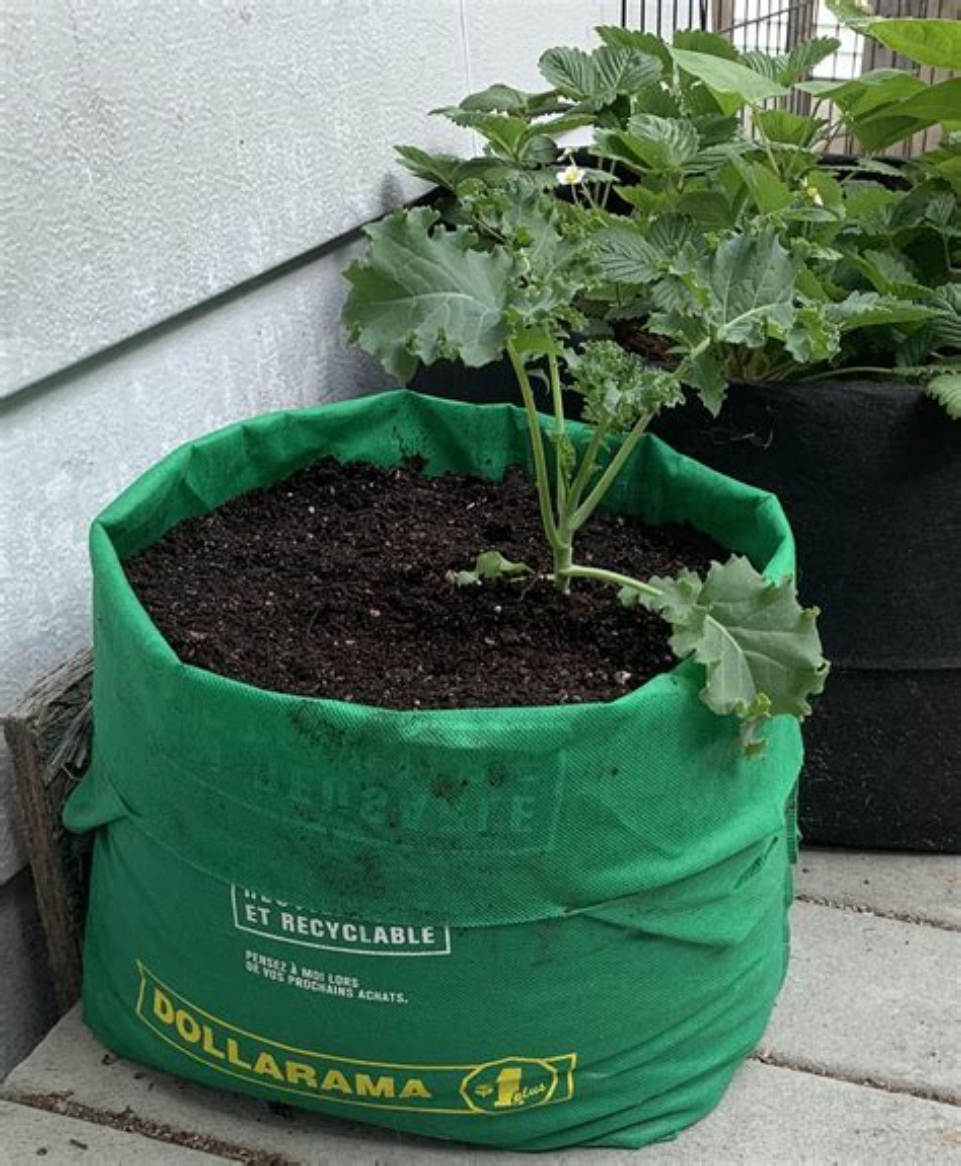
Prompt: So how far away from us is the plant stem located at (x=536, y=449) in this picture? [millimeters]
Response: 1253

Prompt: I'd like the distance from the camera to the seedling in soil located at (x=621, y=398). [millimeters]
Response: 1201

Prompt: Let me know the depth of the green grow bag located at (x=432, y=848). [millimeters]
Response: 1112

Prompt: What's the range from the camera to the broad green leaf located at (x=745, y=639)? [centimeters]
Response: 114.8

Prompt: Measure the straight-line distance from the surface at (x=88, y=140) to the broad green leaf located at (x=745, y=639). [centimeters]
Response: 44.9

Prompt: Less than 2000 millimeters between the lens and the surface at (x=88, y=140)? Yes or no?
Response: yes

